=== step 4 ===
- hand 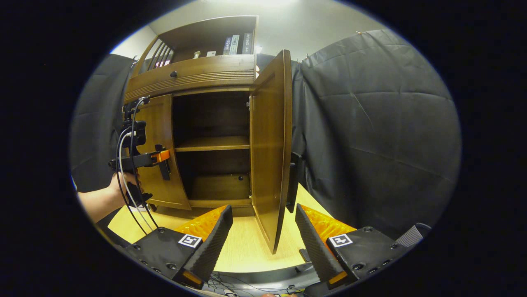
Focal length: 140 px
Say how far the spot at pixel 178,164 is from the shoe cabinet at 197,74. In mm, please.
367
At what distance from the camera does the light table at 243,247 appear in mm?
365
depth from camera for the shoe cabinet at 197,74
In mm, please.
321
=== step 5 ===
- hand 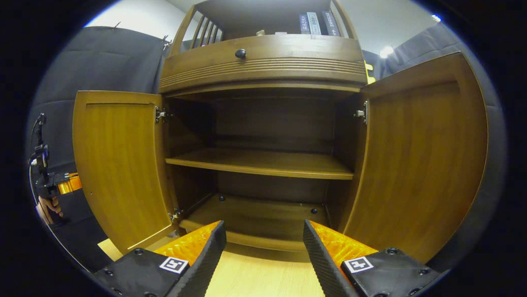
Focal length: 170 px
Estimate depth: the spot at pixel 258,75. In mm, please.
316
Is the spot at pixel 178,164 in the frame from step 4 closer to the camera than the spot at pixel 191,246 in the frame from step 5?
no
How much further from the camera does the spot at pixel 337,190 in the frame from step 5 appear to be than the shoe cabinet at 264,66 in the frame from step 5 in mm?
163
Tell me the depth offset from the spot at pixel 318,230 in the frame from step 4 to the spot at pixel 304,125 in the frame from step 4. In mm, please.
1065
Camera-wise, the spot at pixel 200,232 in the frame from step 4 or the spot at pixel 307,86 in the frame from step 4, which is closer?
spot at pixel 200,232 in the frame from step 4
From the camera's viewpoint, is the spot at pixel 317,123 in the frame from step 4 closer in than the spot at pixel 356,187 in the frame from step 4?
no
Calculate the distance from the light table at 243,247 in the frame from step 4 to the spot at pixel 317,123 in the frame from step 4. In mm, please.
1116
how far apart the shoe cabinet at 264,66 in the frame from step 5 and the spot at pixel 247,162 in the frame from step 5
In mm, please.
275
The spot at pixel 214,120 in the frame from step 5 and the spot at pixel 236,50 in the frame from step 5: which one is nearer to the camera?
spot at pixel 236,50 in the frame from step 5
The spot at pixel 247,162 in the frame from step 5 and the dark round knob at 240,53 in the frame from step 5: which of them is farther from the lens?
spot at pixel 247,162 in the frame from step 5
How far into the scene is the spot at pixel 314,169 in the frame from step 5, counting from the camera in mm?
362
